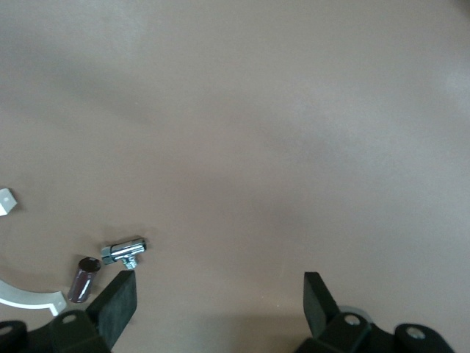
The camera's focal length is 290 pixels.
Q: Estimate the straight-line distance from the gripper tips to the white curved clamp at 13,297. (Unit: cm) Roughly is fine. Don't use digits.
A: Forty-one centimetres.
